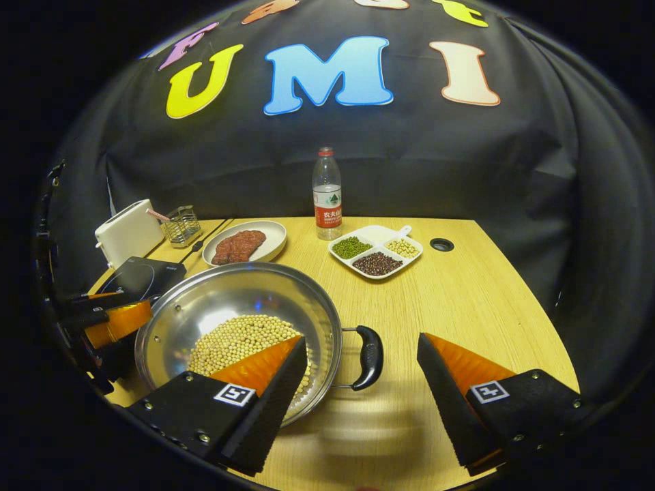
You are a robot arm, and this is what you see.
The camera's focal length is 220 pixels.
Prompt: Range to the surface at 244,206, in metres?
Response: 0.666m from the camera.

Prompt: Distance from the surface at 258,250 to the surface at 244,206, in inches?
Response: Approximately 10.3in.

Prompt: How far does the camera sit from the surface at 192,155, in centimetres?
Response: 58.7cm from the camera.

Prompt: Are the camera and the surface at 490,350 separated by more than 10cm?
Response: yes

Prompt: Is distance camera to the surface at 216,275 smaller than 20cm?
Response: no

